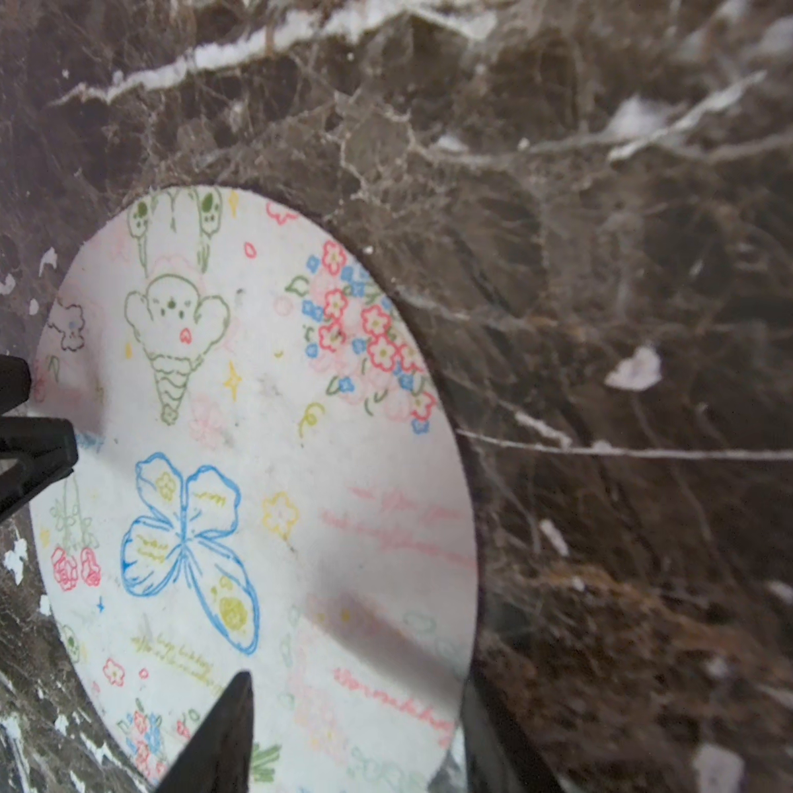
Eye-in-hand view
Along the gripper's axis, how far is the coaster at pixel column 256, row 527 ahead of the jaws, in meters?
0.031 meters

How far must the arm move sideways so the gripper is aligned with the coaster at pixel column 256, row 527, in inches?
1.3 inches to the left

